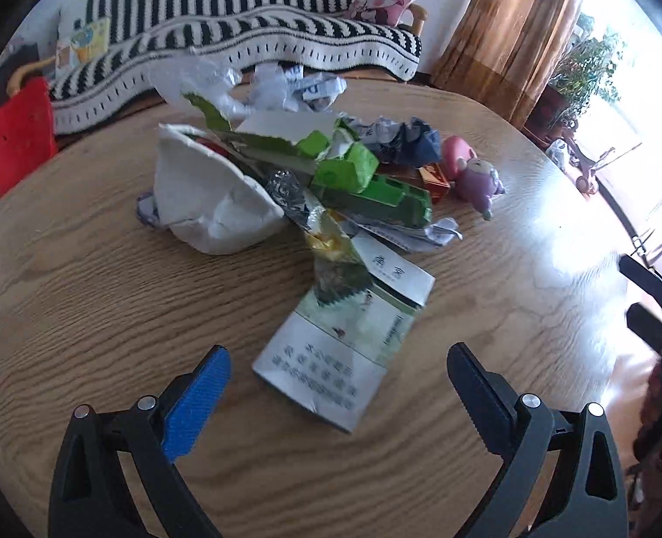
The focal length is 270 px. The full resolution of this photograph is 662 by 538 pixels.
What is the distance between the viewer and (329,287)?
0.129m

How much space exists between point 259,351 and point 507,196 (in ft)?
0.988

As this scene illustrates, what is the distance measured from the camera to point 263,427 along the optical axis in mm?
111

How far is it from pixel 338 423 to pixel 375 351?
4.0cm

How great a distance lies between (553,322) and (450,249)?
4.82 inches

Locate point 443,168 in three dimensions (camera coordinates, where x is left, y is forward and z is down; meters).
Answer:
(-0.094, 0.200, -0.085)

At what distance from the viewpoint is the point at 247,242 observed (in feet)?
0.489

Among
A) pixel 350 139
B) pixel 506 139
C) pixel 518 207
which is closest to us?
pixel 350 139

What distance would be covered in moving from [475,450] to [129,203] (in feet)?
0.987

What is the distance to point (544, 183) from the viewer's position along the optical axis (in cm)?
31.0

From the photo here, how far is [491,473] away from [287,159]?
22.2cm

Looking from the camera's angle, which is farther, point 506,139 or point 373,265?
point 506,139

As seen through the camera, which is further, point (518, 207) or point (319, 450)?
point (518, 207)

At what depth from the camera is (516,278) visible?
0.618 ft

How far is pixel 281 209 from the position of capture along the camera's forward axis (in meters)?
0.137

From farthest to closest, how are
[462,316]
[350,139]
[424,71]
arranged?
[424,71]
[462,316]
[350,139]

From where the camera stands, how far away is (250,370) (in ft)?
0.411

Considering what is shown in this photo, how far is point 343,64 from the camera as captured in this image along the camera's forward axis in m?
0.771

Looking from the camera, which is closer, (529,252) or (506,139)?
(529,252)

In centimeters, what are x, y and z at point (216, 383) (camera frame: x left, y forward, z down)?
(4.6, 9.2, 4.5)

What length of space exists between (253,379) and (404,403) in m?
0.080

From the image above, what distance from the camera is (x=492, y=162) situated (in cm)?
29.2

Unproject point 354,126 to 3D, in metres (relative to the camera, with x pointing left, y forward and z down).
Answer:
(-0.017, 0.174, -0.103)
